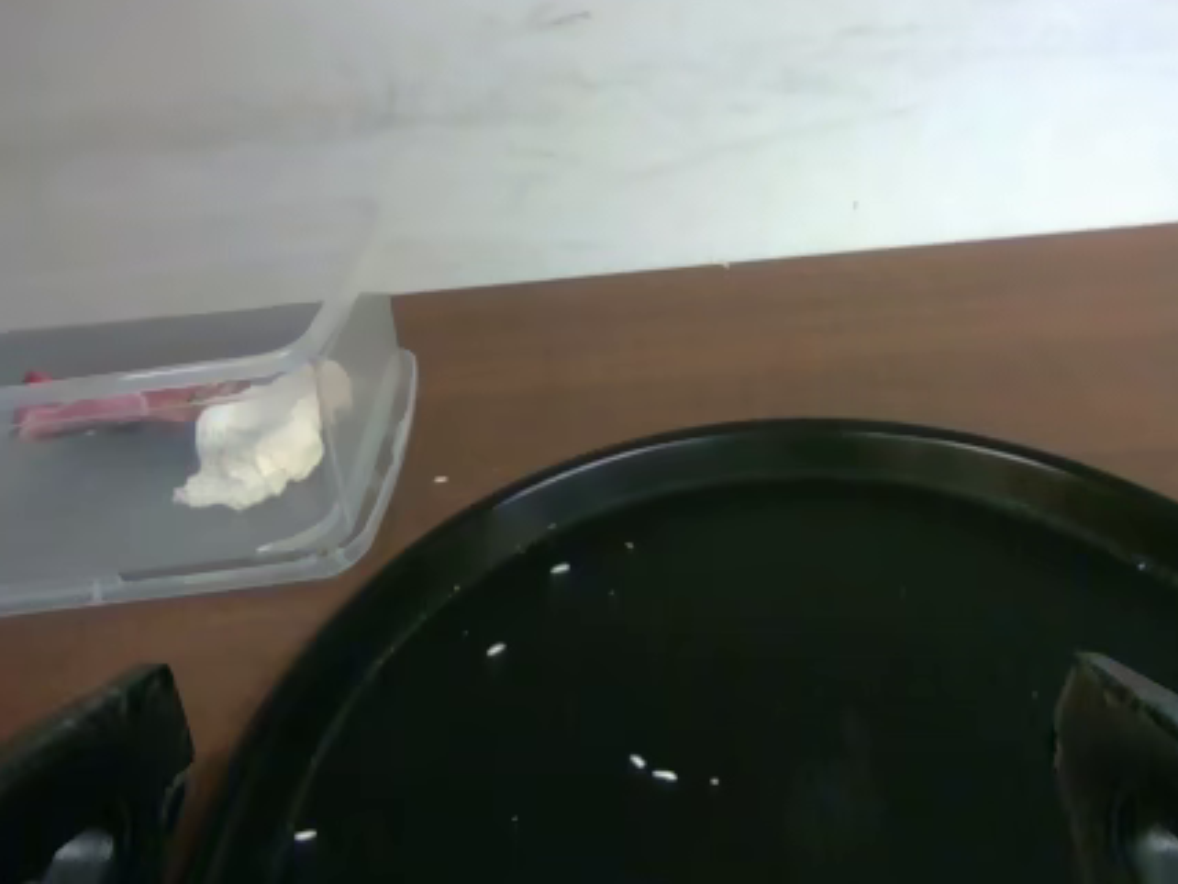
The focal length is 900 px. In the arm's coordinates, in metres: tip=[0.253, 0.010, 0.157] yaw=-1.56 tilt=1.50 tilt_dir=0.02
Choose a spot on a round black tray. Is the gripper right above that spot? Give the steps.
Round black tray: pixel (700, 665)
Spot straight below the gripper: below the image
Gap right in the image ≈ 0.010 m
Gap up in the image ≈ 0.156 m
Image right, in the arm's axes = (cos(yaw), sin(yaw)) = (cos(-1.56), sin(-1.56)) = (0.011, -1.000)
Image up, in the arm's axes = (-sin(yaw), cos(yaw)) = (1.000, 0.011)
Move = gap right × image right + gap up × image up = 0.010 × (0.011, -1.000) + 0.156 × (1.000, 0.011) = (0.156, -0.008) m
New position = tip + move = (0.253, 0.010) + (0.156, -0.008) = (0.409, 0.002) m
Length of the move = √(0.156² + (-0.008)²) = 0.156 m
Lined up (within 0.02 m)? 0.156 ≥ 0.02, so no
